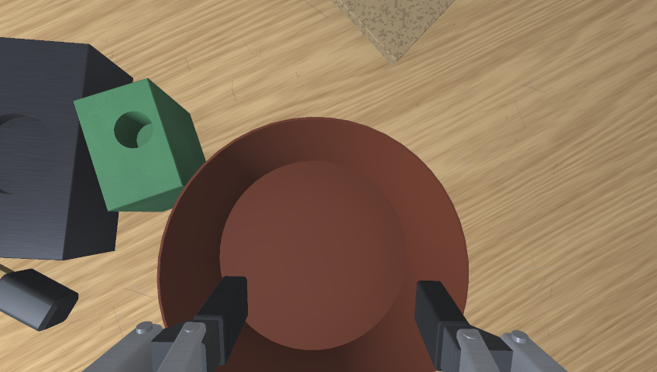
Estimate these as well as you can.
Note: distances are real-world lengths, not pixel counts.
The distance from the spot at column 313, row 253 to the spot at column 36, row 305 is 17.6 centimetres.
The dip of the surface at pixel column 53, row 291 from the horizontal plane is 89°.
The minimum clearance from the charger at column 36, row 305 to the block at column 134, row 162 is 7.6 centimetres.
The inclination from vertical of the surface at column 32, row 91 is 90°.
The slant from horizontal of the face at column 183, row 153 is 90°.
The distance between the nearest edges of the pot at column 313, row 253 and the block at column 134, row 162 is 0.6 centimetres.
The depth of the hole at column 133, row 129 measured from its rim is 2.4 centimetres.
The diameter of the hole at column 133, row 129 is 2.0 centimetres.
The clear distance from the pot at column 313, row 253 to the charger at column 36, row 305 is 9.3 centimetres.
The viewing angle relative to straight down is 6°.
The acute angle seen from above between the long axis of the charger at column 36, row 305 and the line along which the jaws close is 27°.
